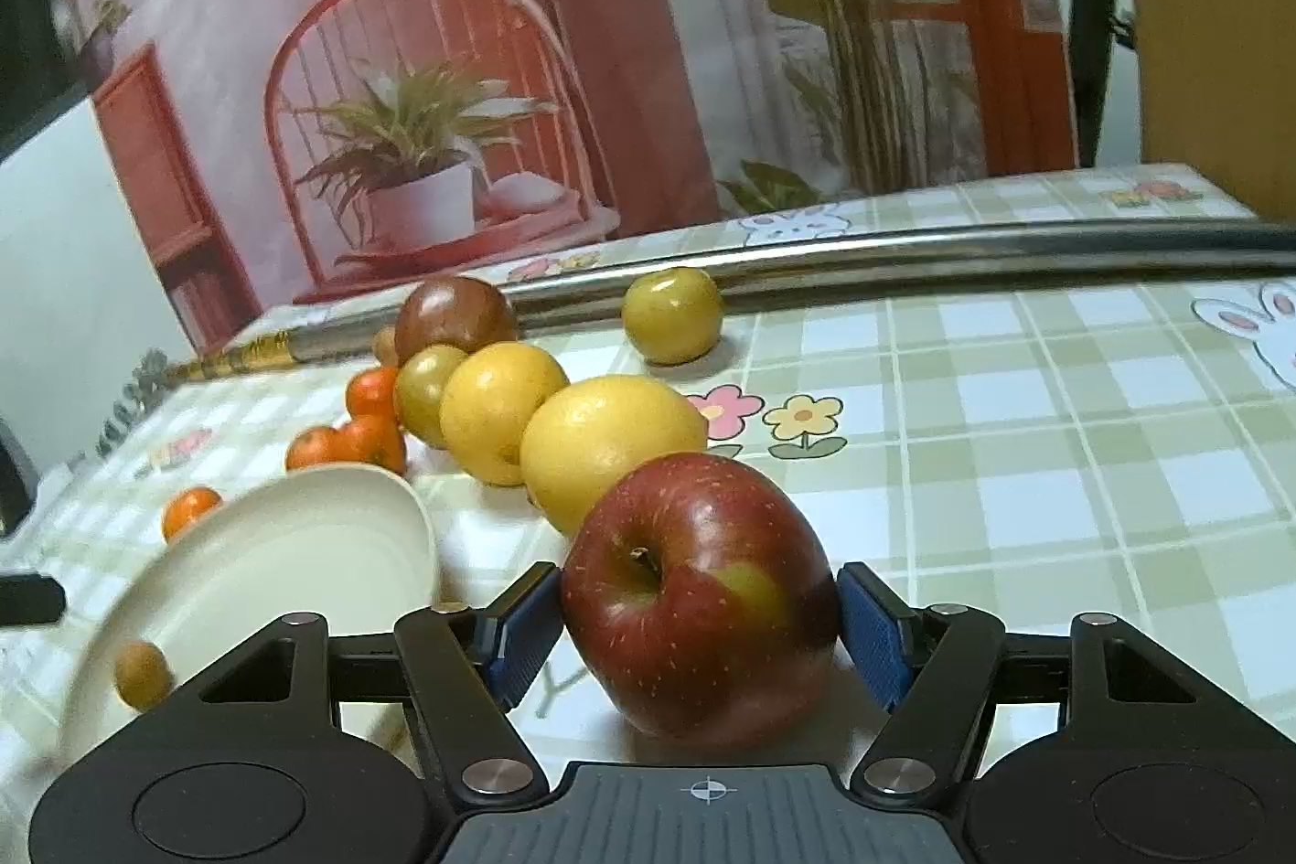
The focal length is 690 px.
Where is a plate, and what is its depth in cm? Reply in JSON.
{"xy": [273, 509], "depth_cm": 26.7}
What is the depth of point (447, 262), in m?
0.75
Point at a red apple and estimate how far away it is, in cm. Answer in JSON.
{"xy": [695, 581], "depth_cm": 11.3}
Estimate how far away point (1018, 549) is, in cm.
18.3
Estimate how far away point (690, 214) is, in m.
0.70
